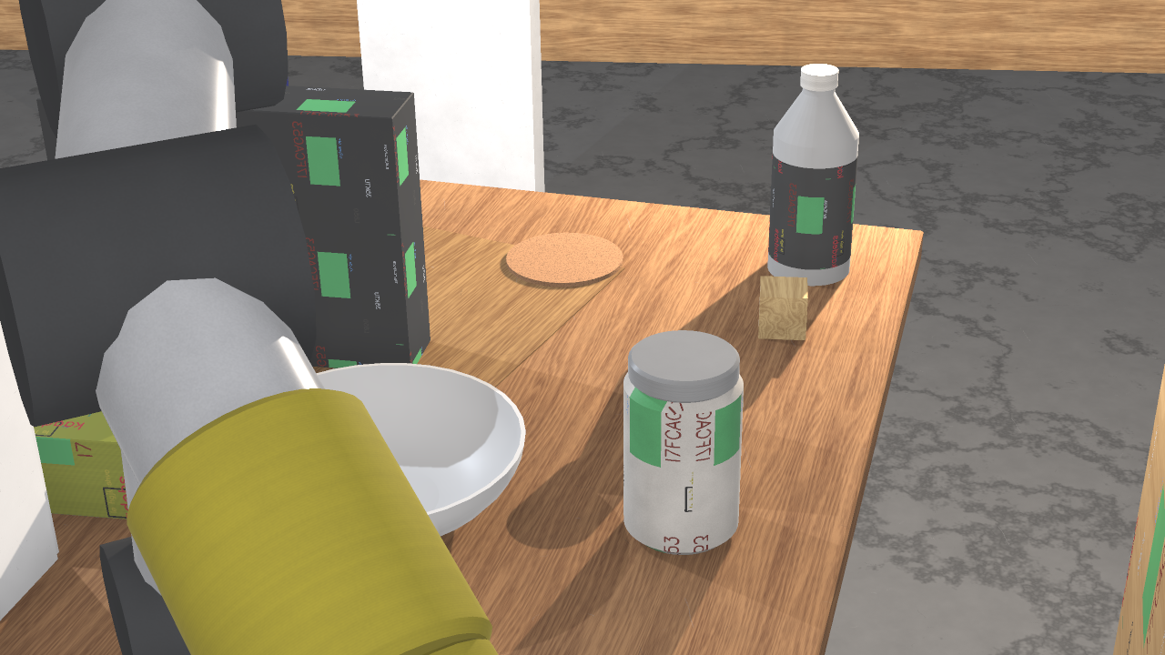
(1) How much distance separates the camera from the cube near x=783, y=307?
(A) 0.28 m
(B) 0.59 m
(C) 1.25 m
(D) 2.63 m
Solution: C
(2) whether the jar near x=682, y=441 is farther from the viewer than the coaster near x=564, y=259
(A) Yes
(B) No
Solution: B
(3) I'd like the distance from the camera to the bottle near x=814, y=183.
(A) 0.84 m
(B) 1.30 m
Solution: B
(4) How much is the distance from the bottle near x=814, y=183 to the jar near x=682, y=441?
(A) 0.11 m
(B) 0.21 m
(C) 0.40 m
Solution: C
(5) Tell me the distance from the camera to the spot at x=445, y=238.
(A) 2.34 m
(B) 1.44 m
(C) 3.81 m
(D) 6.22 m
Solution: B
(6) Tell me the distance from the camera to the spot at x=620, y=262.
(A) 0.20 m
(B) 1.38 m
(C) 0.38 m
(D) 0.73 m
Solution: B
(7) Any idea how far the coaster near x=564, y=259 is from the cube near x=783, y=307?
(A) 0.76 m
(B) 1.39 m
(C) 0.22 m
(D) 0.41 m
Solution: C
